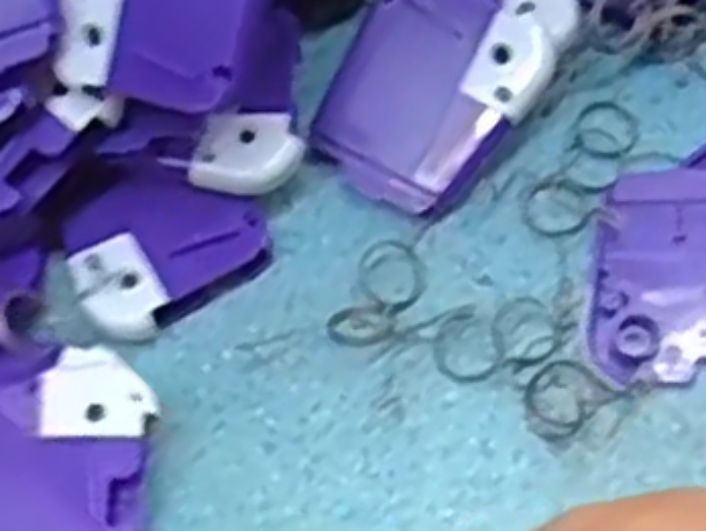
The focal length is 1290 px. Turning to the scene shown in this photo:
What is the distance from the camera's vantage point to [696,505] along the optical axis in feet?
0.881

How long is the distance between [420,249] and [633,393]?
6.9 cm

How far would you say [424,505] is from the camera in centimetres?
32.7

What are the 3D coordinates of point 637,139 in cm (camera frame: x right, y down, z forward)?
(8.2, -3.6, 36.7)

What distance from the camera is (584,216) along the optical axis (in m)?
0.355

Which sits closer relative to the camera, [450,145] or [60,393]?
[60,393]

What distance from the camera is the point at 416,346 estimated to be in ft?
1.126

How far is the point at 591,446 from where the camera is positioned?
0.329 meters

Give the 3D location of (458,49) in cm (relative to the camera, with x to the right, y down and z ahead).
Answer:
(2.9, -5.9, 35.2)

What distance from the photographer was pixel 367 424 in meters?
0.336

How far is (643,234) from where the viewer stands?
1.145 ft

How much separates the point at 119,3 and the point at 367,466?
0.131 metres

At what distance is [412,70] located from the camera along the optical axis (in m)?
0.357

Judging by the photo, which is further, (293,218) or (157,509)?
(293,218)

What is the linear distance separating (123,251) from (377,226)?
0.069 metres

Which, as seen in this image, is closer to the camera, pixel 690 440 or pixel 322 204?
pixel 690 440

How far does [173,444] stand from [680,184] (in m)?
0.154

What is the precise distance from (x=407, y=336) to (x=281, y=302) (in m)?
0.036

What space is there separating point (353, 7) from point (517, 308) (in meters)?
0.100

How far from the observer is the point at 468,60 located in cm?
35.1

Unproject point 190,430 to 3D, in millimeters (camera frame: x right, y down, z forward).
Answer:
(-42, 43, 336)
